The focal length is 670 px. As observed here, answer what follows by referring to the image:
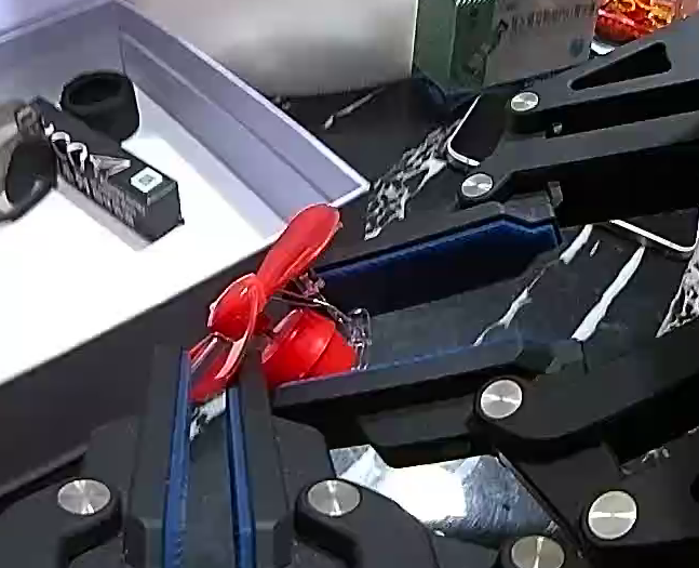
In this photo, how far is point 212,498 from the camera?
22.1 cm

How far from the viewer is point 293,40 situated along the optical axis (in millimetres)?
355

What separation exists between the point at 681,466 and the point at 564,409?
2.1 cm

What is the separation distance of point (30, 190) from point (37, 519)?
0.262 meters

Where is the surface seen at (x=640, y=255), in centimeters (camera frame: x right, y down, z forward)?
(14.6, -1.0, 30.8)

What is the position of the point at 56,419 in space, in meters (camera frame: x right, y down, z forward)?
(-0.096, 0.048, 0.204)

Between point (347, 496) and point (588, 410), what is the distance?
38 millimetres

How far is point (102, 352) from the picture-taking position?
19.8 centimetres

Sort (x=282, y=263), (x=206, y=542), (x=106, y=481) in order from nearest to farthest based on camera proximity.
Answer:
(x=106, y=481), (x=282, y=263), (x=206, y=542)

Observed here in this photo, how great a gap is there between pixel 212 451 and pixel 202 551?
0.126 feet

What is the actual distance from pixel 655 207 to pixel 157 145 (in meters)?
0.273

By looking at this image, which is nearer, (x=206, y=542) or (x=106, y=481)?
(x=106, y=481)

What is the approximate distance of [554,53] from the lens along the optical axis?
0.382 m

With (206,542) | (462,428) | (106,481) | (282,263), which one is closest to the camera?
(106,481)

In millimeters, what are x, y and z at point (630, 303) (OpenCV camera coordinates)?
(131, 12, 289)

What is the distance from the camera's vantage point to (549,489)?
0.091 metres

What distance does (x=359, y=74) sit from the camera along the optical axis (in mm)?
379

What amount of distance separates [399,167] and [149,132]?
13.7 centimetres

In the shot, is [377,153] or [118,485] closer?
[118,485]

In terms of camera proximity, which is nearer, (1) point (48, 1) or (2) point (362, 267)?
(2) point (362, 267)

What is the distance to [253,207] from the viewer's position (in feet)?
1.018

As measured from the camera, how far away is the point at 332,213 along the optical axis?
0.438 ft

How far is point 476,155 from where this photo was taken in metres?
0.339
